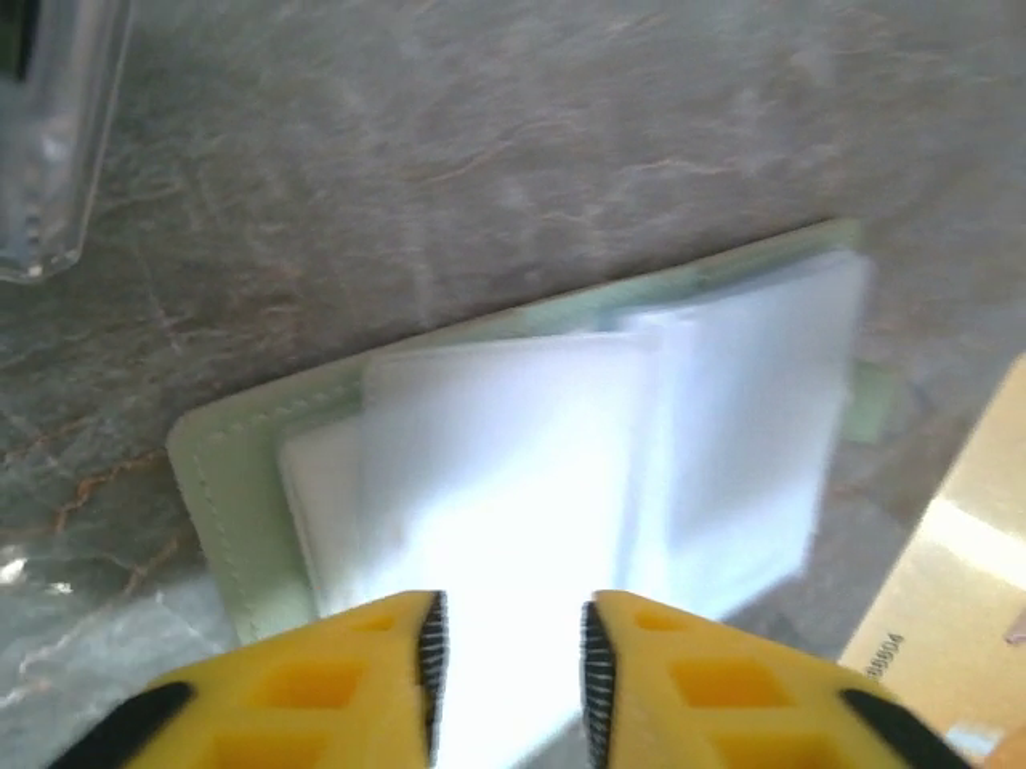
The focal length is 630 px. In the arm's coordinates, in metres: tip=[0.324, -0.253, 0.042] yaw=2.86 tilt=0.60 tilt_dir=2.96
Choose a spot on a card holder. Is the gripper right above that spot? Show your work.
Card holder: pixel (217, 471)
Spot straight below the gripper: (445, 548)
Error right in the picture ≈ -0.032 m
Error up in the picture ≈ 0.021 m
Picture right, in the arm's axes = (cos(yaw), sin(yaw)) = (cos(2.86), sin(2.86)) = (-0.961, 0.278)
Picture up, in the arm's axes = (-sin(yaw), cos(yaw)) = (-0.278, -0.961)
Move = error right × picture right + error up × picture up = -0.032 × (-0.961, 0.278) + 0.021 × (-0.278, -0.961) = (0.025, -0.029) m
Target = tip + move = (0.324, -0.253) + (0.025, -0.029) = (0.349, -0.282) m
Length of the move = √(0.025² + (-0.029)²) = 0.038 m
Lined up (within 0.02 m)? 0.038 ≥ 0.02, so no
